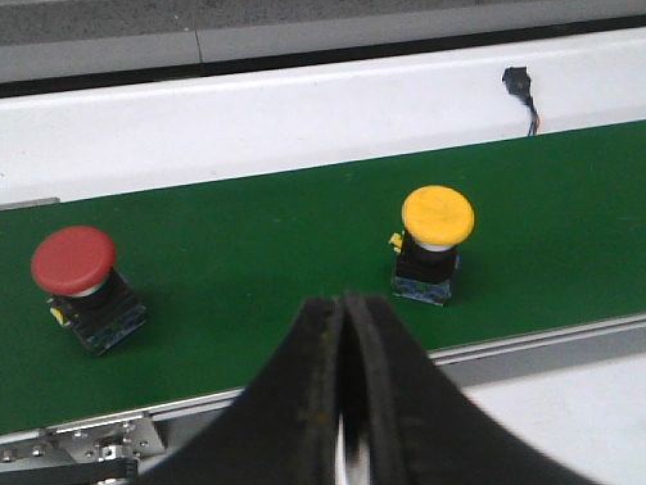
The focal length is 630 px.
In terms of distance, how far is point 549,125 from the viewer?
0.552m

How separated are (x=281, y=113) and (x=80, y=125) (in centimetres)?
17.3

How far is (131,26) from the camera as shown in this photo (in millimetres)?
521

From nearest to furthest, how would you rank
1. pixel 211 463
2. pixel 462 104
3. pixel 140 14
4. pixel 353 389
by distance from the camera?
pixel 211 463
pixel 353 389
pixel 140 14
pixel 462 104

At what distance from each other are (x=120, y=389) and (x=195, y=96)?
300mm

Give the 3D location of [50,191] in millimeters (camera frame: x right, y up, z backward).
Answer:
(-216, 41, -507)

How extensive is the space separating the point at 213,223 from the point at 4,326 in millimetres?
132

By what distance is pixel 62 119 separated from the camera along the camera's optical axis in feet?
1.800

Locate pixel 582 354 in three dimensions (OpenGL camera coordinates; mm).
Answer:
(179, -77, -440)

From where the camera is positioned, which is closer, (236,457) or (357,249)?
(236,457)

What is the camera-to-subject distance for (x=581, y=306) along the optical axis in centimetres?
38.2

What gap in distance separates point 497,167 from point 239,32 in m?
0.267

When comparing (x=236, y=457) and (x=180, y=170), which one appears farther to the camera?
(x=180, y=170)

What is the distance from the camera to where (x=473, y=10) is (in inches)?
22.66

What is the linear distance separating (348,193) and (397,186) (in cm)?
3.4

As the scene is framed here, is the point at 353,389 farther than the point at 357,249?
No

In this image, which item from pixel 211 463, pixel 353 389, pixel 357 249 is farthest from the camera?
pixel 357 249

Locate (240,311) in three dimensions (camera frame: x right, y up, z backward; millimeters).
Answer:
(-49, -40, -380)

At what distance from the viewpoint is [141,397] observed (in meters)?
0.352

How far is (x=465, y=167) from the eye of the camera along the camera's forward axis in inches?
17.20

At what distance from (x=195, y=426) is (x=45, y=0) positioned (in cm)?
34.3

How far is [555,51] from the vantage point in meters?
0.604

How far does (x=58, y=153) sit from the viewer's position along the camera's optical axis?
52.8 cm
